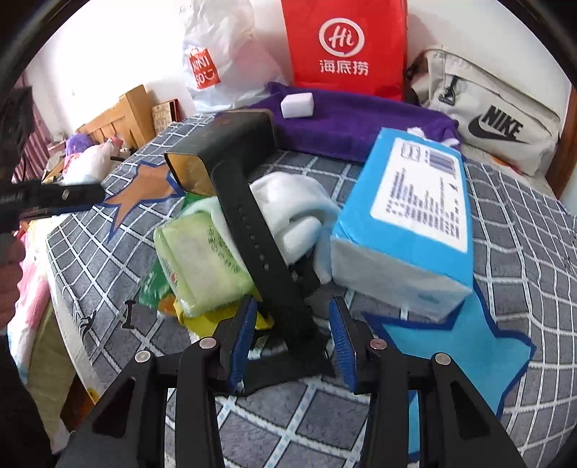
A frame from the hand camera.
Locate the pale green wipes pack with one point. <202, 256>
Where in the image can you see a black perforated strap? <249, 223>
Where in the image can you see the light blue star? <462, 349>
